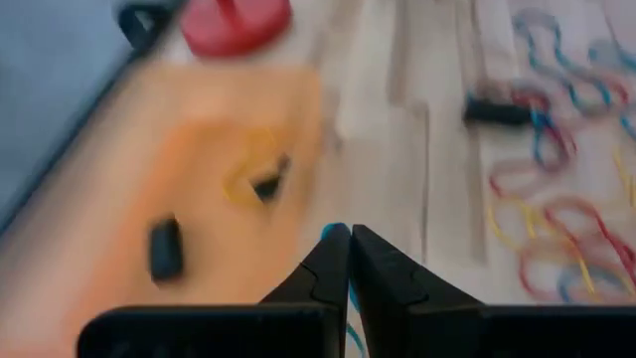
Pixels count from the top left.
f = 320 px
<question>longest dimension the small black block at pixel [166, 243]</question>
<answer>roughly 5 centimeters</answer>
